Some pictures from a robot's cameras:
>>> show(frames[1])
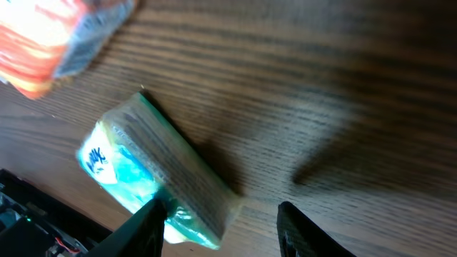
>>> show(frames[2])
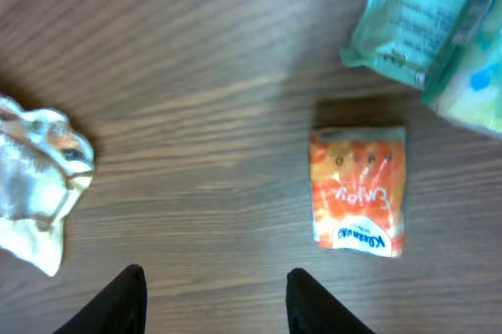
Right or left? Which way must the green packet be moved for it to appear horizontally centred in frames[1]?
Right
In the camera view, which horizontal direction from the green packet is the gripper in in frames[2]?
Left
